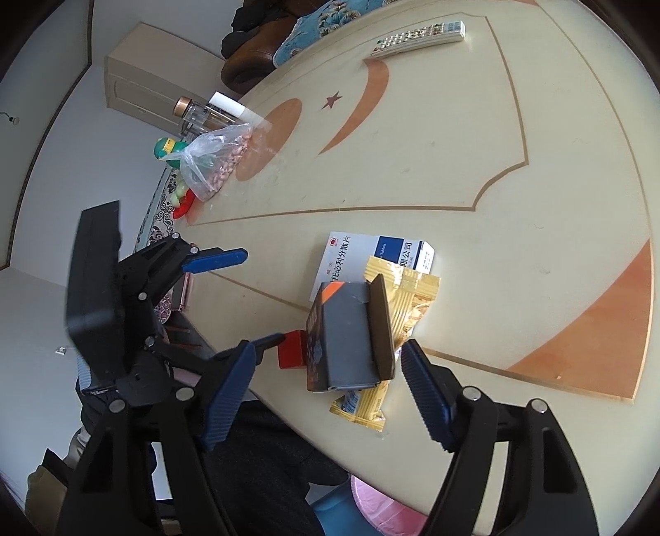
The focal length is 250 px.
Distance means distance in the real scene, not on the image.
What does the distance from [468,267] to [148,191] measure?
3.537 meters

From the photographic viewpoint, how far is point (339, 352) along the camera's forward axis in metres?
0.107

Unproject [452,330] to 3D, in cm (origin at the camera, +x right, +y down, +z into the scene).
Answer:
(7.9, 3.2, 14.2)

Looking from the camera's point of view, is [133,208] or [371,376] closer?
[371,376]

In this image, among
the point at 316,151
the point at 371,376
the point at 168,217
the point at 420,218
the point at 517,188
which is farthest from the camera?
the point at 168,217

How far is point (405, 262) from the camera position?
152 millimetres

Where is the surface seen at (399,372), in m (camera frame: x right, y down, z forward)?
(0.049, 0.064, 0.160)

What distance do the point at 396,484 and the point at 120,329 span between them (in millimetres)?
199

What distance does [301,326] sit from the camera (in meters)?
0.234

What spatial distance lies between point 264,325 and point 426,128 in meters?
0.263

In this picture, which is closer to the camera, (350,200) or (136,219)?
(350,200)

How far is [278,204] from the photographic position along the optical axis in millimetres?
317

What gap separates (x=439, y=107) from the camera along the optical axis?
17.9 centimetres

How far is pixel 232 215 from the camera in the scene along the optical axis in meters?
0.421

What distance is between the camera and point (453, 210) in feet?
0.518

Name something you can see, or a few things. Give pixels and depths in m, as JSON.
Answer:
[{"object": "table", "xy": [536, 205], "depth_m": 0.115}, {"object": "upright black carton", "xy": [347, 335], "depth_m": 0.110}]

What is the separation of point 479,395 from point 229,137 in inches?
21.83

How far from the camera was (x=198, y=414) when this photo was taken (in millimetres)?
64
